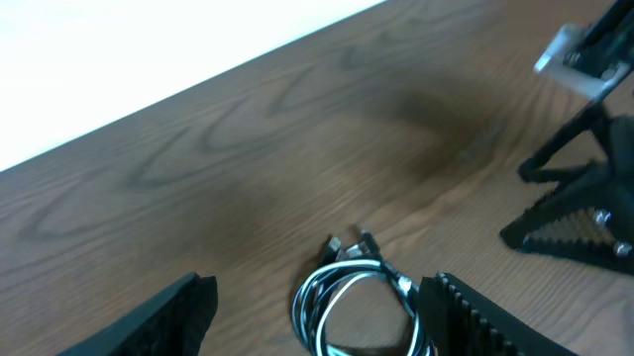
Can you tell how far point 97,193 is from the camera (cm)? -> 36.8 cm
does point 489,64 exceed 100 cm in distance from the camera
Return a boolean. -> false
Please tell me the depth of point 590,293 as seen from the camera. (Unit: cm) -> 33.4 cm
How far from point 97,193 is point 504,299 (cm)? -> 46.0 cm
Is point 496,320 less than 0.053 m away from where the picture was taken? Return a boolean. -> false
